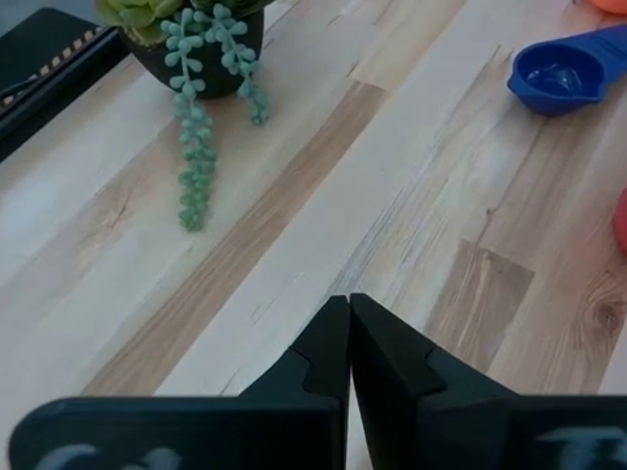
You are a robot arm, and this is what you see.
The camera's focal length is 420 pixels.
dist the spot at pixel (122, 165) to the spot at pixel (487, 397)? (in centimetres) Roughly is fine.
30 centimeters

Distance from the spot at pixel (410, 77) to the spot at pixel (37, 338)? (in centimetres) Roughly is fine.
30 centimeters

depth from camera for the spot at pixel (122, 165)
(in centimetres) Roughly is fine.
30 centimeters

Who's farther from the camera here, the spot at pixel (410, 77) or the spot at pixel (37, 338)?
The spot at pixel (410, 77)

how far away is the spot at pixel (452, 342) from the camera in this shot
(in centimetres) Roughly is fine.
21 centimeters

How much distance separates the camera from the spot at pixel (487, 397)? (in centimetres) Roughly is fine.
6 centimeters

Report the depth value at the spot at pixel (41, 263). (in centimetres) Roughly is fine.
27 centimeters

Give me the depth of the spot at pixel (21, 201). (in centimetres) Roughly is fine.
29 centimeters

